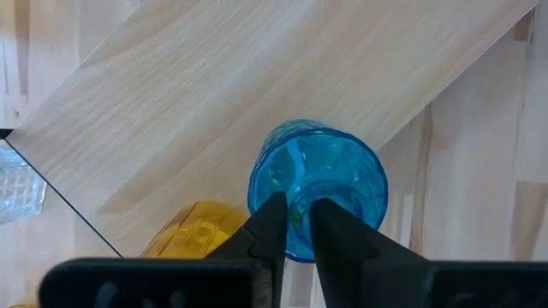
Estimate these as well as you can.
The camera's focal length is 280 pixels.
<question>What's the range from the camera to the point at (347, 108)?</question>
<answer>20.4 cm</answer>
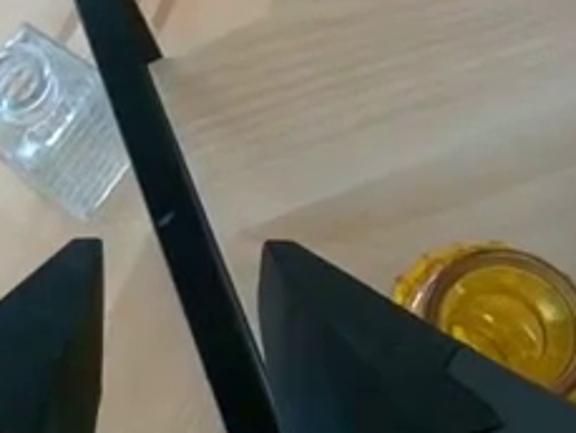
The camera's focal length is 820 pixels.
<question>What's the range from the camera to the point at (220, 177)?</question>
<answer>33.0 cm</answer>
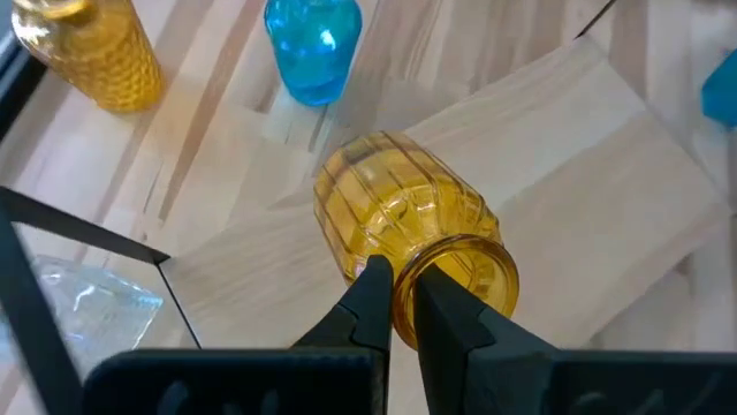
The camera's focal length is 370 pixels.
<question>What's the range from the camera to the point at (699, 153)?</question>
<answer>37.8 cm</answer>
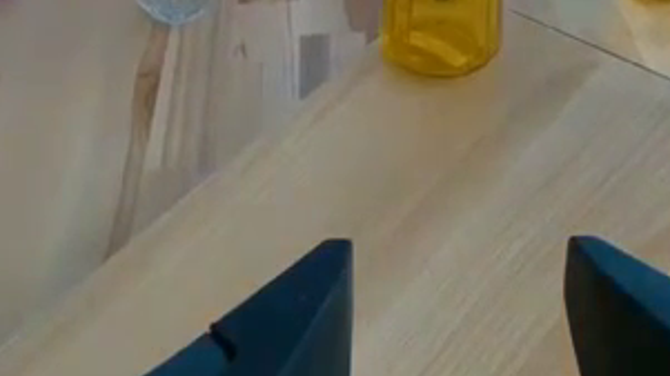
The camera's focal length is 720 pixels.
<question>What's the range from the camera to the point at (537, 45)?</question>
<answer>39.9 cm</answer>
